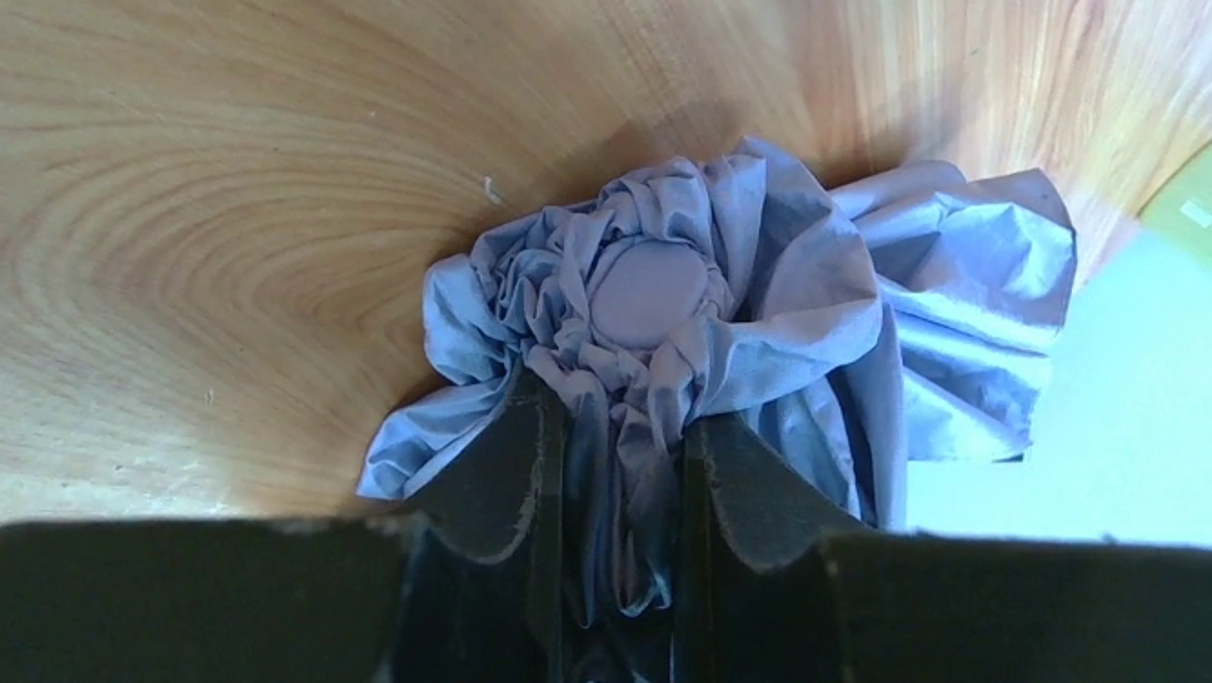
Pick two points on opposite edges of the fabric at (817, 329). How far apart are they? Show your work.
Actual span ≈ 16.5 cm
Opposite edges: (361, 492), (1073, 238)
Span in the image = √((1073 − 361)² + (492 − 238)²) = 756 px
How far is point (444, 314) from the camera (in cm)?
13.0
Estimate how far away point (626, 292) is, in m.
0.122
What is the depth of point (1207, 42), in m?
0.368
